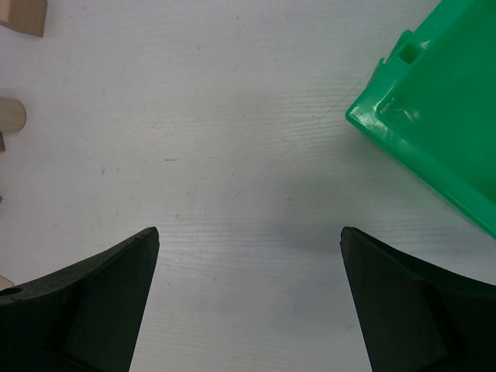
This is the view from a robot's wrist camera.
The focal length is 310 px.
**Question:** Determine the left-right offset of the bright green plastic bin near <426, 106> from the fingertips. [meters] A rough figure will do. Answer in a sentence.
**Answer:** The lateral move that lines the hand up with the bright green plastic bin near <426, 106> is 0.11 meters right.

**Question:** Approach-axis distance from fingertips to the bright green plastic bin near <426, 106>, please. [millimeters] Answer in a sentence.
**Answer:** Along the gripper's pointing direction, the bright green plastic bin near <426, 106> lies ahead of the fingertips by 81 millimeters.

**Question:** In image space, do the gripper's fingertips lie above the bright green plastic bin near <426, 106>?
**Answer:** No.

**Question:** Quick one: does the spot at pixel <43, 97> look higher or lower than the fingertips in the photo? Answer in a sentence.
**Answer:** In the photo, the spot at pixel <43, 97> appears higher than the fingertips.

